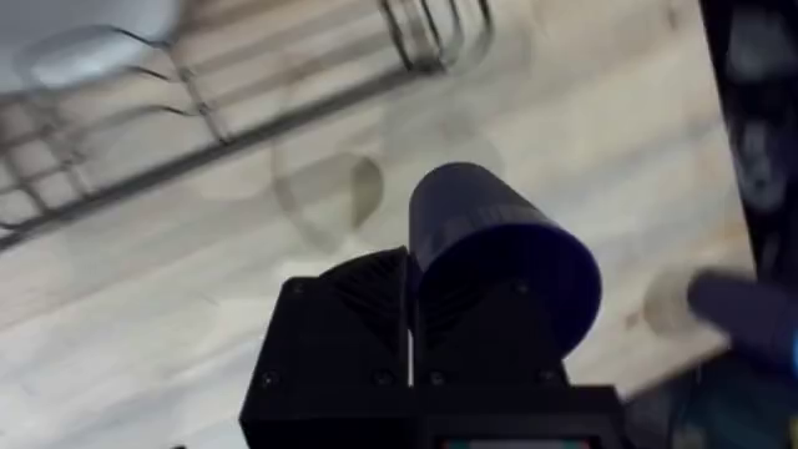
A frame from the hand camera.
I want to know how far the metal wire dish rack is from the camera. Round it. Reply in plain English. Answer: Around 35 centimeters.
